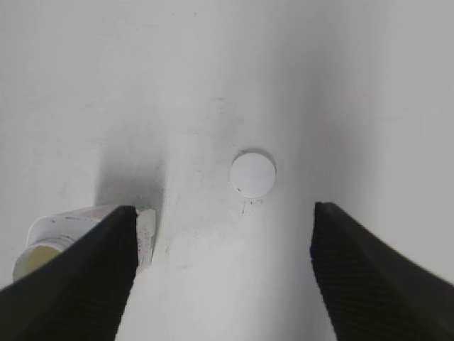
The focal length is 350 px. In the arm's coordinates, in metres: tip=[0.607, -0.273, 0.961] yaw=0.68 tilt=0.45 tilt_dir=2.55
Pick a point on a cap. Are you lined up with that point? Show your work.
Cap: pixel (253, 174)
Where the gripper would land: (250, 187)
Error right in the image ≈ 0.002 m
Error up in the image ≈ 0.011 m
Image right, in the arm's axes = (cos(yaw), sin(yaw)) = (cos(0.68), sin(0.68)) = (0.778, 0.629)
Image up, in the arm's axes = (-sin(yaw), cos(yaw)) = (-0.629, 0.778)
Move = error right · image right + error up · image up = 0.002 · (0.778, 0.629) + 0.011 · (-0.629, 0.778) = (-0.005, 0.010) m
New position = tip + move = (0.607, -0.273) + (-0.005, 0.010) = (0.602, -0.263) m
Distance to move = √((-0.005)² + 0.010²) = 0.011 m
Lined up (within 0.02 m)? 0.011 < 0.02, so yes
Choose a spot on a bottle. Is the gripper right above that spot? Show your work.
Bottle: pixel (53, 238)
Where the gripper would land: (250, 187)
Error right in the image ≈ -0.109 m
Error up in the image ≈ -0.021 m
Image right, in the arm's axes = (cos(yaw), sin(yaw)) = (cos(0.68), sin(0.68)) = (0.778, 0.629)
Image up, in the arm's axes = (-sin(yaw), cos(yaw)) = (-0.629, 0.778)
Move = error right · image right + error up · image up = -0.109 · (0.778, 0.629) + (-0.021) · (-0.629, 0.778) = (-0.072, -0.085) m
New position = tip + move = (0.607, -0.273) + (-0.072, -0.085) = (0.535, -0.358) m
Distance to move = √((-0.072)² + (-0.085)²) = 0.111 m
Lined up (within 0.02 m)? 0.111 ≥ 0.02, so no
